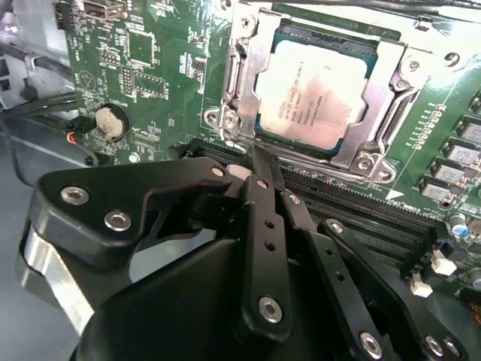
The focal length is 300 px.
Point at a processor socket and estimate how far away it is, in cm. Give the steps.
Pixel: (310, 89)
Edge pixels: (258, 80), (363, 109)
Apparent size = sqrt((363 - 258)^2 + (109 - 80)^2) = 109 px
Physical size ≈ 4.9 cm
Distance from the camera = focal length * physical size / apparent size = 300 * 4.9 / 109 = 13.5 cm
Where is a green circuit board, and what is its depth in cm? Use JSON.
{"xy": [152, 62], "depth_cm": 16.1}
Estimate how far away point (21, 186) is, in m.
0.193
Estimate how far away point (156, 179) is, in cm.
9.3
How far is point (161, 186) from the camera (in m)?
0.092
